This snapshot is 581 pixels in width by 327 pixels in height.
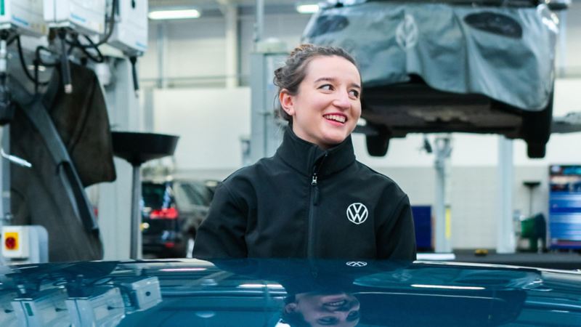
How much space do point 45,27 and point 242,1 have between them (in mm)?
17420

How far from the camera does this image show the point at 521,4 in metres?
5.38

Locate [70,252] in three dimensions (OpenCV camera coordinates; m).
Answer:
(-1.15, 0.46, 4.30)

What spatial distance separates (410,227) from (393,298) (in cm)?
85

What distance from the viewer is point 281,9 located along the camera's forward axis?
21469 mm

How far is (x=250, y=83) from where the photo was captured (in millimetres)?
6418

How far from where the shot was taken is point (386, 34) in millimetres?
5180

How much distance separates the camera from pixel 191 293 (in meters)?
1.20

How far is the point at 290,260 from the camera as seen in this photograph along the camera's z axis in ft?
4.84

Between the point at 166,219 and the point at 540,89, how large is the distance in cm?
836

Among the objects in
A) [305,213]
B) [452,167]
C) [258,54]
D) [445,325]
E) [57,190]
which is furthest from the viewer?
[452,167]

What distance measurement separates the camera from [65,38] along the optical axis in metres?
4.26

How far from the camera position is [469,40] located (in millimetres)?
5133

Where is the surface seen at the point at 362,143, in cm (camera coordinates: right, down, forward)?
(174, -49, 2005)

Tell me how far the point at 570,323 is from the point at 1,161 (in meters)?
3.73

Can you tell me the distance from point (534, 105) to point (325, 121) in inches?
143

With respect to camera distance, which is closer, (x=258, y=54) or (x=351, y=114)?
(x=351, y=114)

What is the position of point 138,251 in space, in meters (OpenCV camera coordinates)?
(-0.94, 0.54, 5.11)

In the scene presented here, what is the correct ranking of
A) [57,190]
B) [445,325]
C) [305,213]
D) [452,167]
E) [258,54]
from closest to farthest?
1. [445,325]
2. [305,213]
3. [57,190]
4. [258,54]
5. [452,167]

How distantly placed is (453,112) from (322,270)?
196 inches

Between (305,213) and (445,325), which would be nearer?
(445,325)

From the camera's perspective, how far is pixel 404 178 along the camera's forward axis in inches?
776
